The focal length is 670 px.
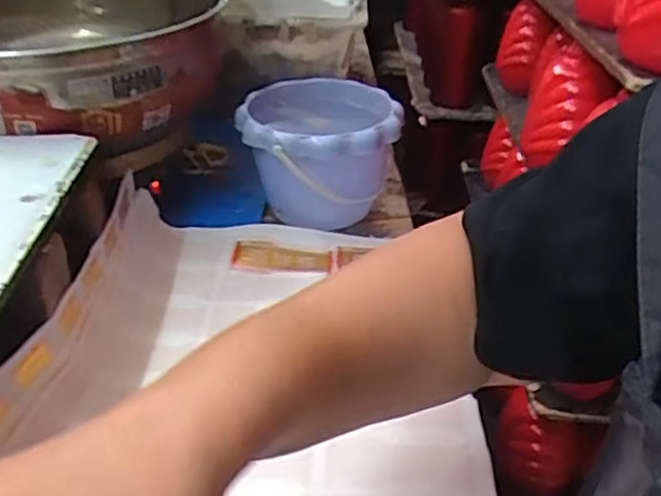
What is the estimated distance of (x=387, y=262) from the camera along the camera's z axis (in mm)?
329

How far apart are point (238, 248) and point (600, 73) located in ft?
1.337

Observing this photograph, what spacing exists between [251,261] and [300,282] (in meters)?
0.054

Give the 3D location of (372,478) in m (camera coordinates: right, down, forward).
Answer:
(0.026, 0.144, 0.422)

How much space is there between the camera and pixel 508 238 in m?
0.311

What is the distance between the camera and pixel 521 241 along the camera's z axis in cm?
30.4

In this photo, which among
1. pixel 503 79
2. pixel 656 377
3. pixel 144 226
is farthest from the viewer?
pixel 503 79

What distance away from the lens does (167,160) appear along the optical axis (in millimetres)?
685

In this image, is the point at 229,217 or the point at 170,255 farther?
the point at 229,217

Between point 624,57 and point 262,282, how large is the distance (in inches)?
13.97

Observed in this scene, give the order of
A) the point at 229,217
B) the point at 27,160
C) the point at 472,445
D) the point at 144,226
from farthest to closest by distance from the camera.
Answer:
the point at 229,217
the point at 144,226
the point at 27,160
the point at 472,445

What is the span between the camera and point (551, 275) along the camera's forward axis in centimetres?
28.8

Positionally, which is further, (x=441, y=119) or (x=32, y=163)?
(x=441, y=119)

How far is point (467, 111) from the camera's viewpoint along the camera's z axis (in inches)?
53.81

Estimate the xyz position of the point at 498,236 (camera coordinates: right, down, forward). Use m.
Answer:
(0.079, -0.005, 0.318)

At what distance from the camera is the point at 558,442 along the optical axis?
798 mm

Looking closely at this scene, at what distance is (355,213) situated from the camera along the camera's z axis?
68.1cm

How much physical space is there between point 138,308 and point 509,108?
70.9 cm

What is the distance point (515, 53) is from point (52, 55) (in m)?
0.711

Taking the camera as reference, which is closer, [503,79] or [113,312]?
[113,312]

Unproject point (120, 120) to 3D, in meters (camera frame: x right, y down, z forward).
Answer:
(-0.178, -0.107, 0.570)

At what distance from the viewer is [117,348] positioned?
1.678 ft

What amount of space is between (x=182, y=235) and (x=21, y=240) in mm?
251
